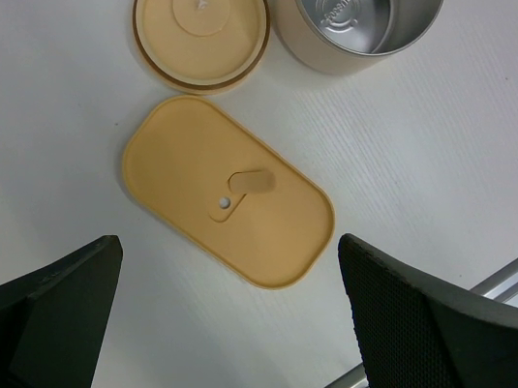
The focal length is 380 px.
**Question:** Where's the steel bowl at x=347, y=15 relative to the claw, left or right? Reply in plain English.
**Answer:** Should be right.

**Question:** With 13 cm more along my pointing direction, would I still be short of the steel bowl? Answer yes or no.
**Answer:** yes

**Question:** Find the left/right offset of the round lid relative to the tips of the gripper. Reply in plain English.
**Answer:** For the round lid: 2.2 cm left.

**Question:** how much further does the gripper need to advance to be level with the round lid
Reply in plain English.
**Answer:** Looks like 22.9 cm.

